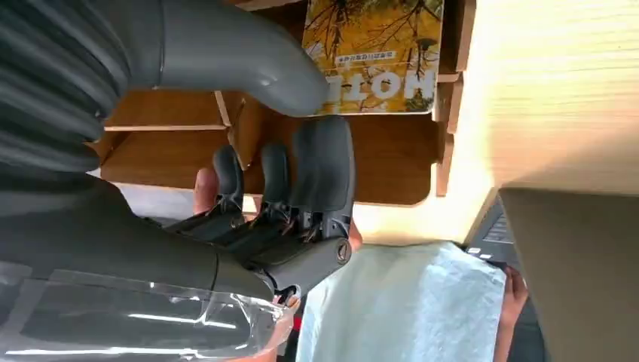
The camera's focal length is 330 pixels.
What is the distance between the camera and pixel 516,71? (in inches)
~9.2 in.
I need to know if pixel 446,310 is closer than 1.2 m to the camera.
Yes.
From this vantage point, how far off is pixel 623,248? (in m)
~0.281 m.
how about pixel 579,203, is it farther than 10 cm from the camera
Yes.
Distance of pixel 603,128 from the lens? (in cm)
~26.6 cm.
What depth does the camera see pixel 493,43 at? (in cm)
~21.8 cm.
